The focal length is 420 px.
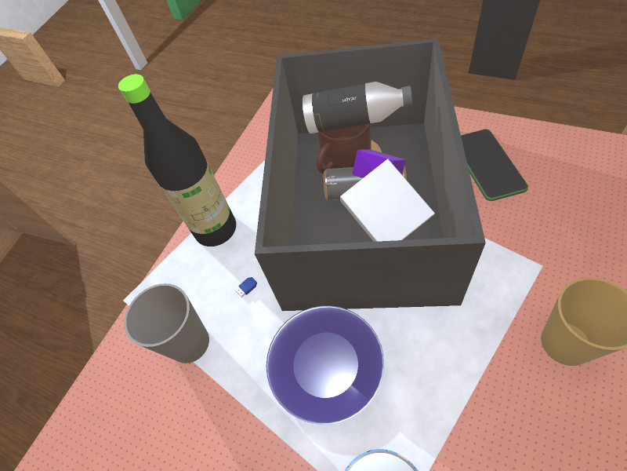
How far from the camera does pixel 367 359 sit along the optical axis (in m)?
0.571

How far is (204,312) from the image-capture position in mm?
652

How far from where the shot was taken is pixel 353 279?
1.791ft

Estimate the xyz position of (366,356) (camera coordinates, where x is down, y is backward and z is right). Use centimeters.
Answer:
(16.4, -57.4, 7.2)

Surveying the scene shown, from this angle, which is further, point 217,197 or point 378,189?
point 217,197

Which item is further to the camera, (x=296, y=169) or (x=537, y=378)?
(x=296, y=169)

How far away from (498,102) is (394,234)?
6.161 ft

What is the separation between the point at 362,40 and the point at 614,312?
7.920ft

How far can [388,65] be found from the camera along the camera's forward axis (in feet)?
2.308

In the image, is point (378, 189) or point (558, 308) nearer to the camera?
point (558, 308)

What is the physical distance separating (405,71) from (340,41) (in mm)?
2078

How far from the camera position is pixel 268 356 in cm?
58.2

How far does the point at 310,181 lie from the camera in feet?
2.505

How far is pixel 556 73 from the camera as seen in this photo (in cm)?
218.8

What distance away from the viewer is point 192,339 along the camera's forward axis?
1.838 ft

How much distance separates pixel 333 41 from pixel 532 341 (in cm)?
241.9

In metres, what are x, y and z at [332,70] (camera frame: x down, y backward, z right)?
(-0.277, -0.713, 0.032)
